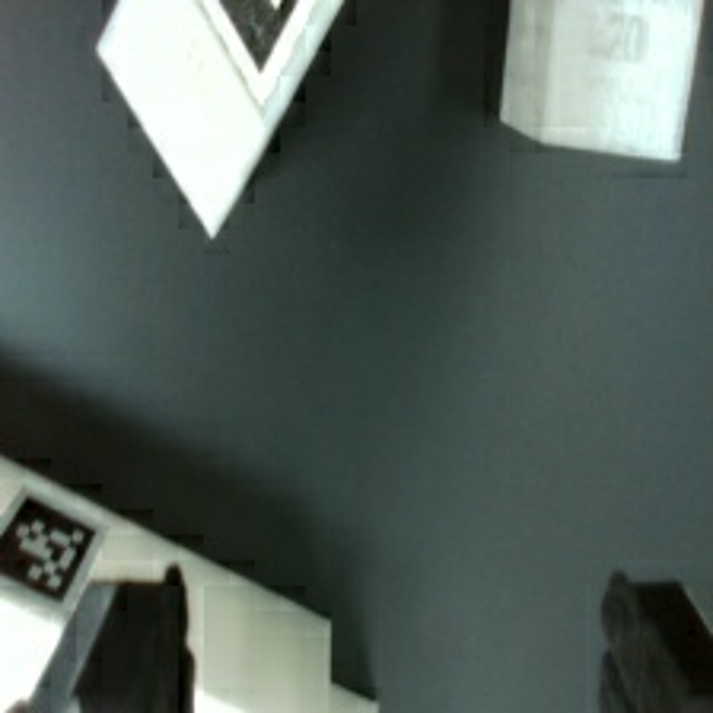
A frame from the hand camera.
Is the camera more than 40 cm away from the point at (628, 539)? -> No.
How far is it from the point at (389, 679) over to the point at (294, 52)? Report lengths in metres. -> 0.119 m.
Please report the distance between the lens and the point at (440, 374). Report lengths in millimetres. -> 149 mm.
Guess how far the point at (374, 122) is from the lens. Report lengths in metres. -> 0.134 m.
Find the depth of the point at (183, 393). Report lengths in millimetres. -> 147 mm.
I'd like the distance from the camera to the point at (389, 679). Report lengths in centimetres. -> 16.9 cm.
